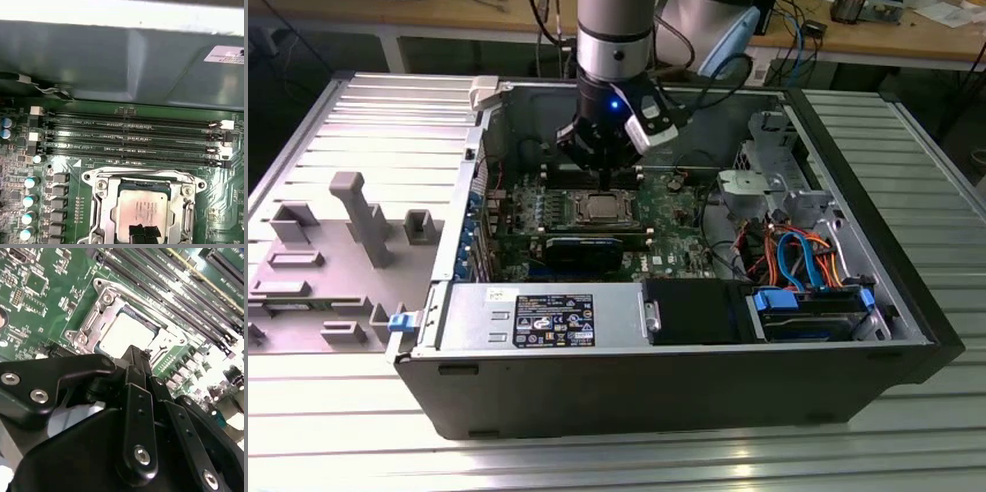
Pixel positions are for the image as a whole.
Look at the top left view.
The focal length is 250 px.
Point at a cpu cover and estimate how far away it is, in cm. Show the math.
Pixel: (104, 214)
Endpoints: (91, 211), (193, 216)
Apparent size = sqrt((193 - 91)^2 + (216 - 211)^2) = 102 px
True size ≈ 8.2 cm
Depth = focal length * true size / apparent size = 250 * 8.2 / 102 = 20.1 cm
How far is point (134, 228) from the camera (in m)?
0.15
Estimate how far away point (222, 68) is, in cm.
11.4
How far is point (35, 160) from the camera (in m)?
0.20
